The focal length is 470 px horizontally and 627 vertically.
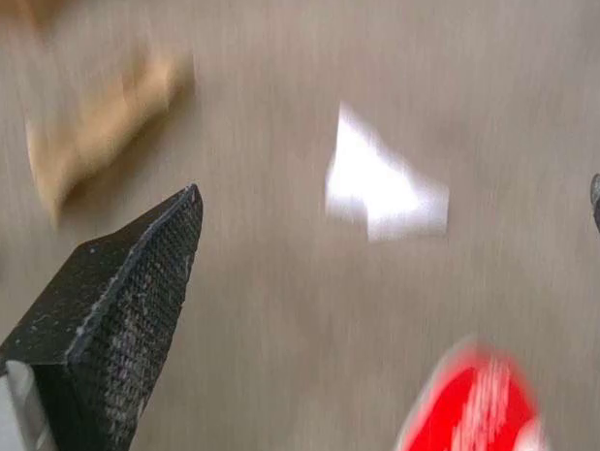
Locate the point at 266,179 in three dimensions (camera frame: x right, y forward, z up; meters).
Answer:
(-0.037, 0.553, 0.040)

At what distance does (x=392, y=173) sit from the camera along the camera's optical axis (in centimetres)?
53.6

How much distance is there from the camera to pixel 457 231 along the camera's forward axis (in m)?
0.50

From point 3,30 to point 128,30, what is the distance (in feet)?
0.66

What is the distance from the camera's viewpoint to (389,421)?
0.41 meters

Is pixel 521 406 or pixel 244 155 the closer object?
pixel 521 406

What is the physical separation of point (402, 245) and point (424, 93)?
19.7 cm

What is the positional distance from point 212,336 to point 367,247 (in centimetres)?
16.7

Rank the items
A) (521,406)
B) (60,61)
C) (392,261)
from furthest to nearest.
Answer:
(60,61)
(392,261)
(521,406)

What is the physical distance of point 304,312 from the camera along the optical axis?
0.47 m

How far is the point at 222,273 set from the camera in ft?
1.64

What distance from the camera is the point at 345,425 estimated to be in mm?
416

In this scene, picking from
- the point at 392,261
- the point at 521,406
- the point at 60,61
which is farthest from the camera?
the point at 60,61

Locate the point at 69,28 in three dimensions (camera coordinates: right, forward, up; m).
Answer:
(-0.358, 0.771, 0.233)

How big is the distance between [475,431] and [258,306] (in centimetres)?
22.3

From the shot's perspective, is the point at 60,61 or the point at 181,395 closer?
the point at 181,395

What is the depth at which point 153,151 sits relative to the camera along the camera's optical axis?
59.7 cm

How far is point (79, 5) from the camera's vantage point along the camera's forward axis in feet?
2.65

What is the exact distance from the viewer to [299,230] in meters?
0.52

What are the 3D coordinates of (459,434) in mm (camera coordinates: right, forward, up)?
(121, 350, -118)

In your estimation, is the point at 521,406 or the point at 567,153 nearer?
the point at 521,406

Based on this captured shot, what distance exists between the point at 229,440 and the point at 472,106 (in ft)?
1.36

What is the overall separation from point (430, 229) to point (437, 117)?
141 millimetres
